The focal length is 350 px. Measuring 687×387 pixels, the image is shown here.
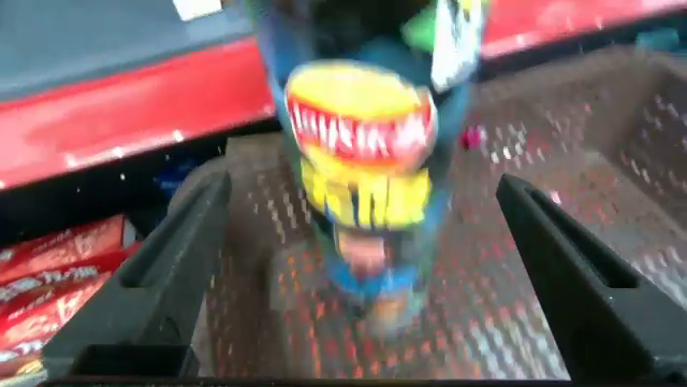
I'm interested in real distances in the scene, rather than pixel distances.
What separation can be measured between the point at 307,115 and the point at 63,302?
19.86 inches

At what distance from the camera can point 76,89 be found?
0.170 m

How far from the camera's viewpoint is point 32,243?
473mm

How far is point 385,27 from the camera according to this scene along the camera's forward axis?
0.070 meters

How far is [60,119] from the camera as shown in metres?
0.175

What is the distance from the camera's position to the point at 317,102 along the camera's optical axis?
3.43 inches

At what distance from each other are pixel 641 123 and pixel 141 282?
0.314 meters

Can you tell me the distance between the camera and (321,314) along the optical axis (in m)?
0.215

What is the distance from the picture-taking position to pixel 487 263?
223mm

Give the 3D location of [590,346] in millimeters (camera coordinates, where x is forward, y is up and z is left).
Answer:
(73, -33, -53)

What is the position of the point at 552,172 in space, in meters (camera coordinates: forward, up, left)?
(0.258, 0.014, -0.158)

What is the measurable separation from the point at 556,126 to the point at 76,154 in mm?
301

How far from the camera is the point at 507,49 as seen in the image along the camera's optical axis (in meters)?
0.221

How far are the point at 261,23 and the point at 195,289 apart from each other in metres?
0.068

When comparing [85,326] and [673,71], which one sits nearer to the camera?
[85,326]

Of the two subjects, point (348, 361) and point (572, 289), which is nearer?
point (572, 289)

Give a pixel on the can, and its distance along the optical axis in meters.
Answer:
(365, 184), 0.105 meters

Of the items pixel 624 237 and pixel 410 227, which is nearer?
pixel 410 227
